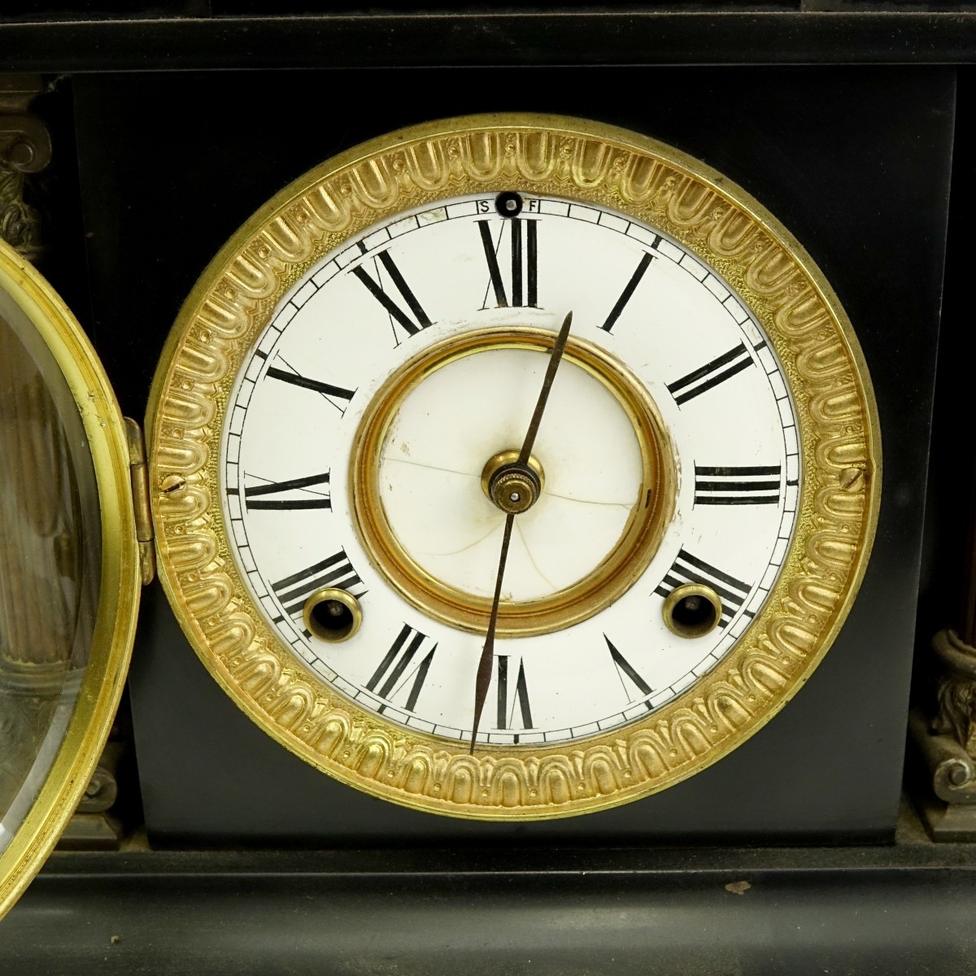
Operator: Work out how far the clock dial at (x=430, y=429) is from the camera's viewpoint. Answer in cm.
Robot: 39.4
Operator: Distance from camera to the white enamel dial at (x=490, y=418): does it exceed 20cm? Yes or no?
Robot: yes
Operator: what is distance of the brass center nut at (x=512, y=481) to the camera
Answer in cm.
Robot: 37.9
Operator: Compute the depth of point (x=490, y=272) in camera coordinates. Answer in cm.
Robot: 37.9
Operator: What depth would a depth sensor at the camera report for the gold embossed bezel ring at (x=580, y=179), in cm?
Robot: 37.6
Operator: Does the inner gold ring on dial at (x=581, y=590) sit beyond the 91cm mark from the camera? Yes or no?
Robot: no
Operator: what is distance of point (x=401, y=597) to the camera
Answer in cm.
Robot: 40.1
